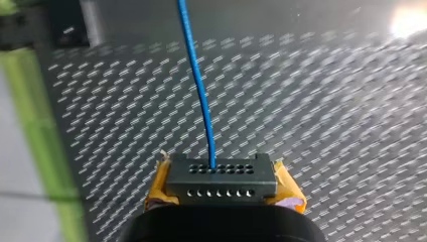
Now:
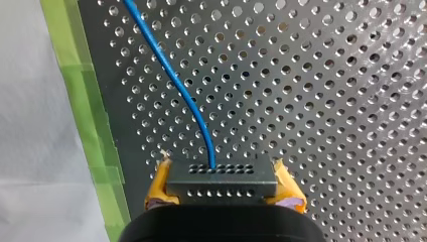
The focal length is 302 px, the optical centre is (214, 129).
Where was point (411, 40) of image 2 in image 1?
out of view
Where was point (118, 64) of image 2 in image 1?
out of view
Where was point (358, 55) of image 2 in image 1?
out of view
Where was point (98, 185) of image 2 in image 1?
out of view
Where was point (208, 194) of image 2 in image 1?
moved
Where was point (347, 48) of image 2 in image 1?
out of view
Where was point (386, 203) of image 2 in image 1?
out of view
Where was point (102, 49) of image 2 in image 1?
out of view
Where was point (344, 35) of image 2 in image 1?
out of view
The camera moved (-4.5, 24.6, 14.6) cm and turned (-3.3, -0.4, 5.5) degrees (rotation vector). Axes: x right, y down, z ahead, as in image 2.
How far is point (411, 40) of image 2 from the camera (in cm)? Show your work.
Match in image 1: out of view, so can't triangulate
Depth: about 27.5 cm
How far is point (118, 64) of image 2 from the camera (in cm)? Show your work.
Match in image 1: out of view, so can't triangulate
Depth: about 32.4 cm
